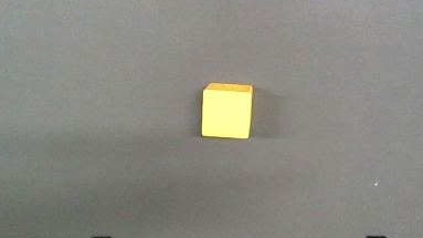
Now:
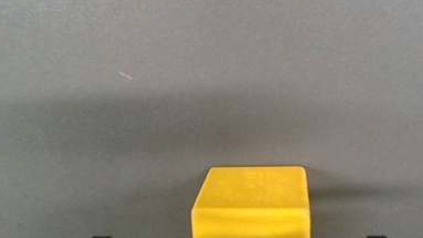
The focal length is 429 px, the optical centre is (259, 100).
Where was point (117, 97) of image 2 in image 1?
[171, 47]
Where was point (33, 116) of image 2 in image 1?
[131, 52]
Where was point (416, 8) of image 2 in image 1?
[304, 19]
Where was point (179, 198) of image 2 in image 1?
[194, 96]
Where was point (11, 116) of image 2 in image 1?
[121, 51]
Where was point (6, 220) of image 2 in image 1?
[111, 101]
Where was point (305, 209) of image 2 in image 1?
[247, 90]
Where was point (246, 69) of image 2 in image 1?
[229, 39]
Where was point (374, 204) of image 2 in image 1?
[282, 105]
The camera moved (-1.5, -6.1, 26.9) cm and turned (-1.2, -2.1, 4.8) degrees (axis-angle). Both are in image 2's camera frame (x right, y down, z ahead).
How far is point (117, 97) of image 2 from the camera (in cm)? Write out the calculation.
In image 1: (171, 47)
Lens distortion: small
Without the rotation = (171, 47) rotated by (1.2, 2.1, -4.8) degrees = (183, 45)
Parallax in x = 183 - 117 = 66 px
Pixels from centre = 183 - 259 = -76 px
Depth = (focal length * move right - pixels from centre * move ahead) / parallax = (429 * (-1.5) - (-76) * 26.9) / 66 = (-643.5 - (-2044.4)) / 66 = 1400.9 / 66 = 21.2 cm
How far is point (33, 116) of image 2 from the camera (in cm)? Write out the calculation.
In image 1: (131, 52)
Lens distortion: small
Without the rotation = (131, 52) rotated by (1.2, 2.1, -4.8) degrees = (144, 54)
Parallax in x = 144 - 33 = 111 px
Pixels from centre = 144 - 259 = -115 px
Depth = (focal length * move right - pixels from centre * move ahead) / parallax = (429 * (-1.5) - (-115) * 26.9) / 111 = (-643.5 - (-3093.5)) / 111 = 2450 / 111 = 22.1 cm
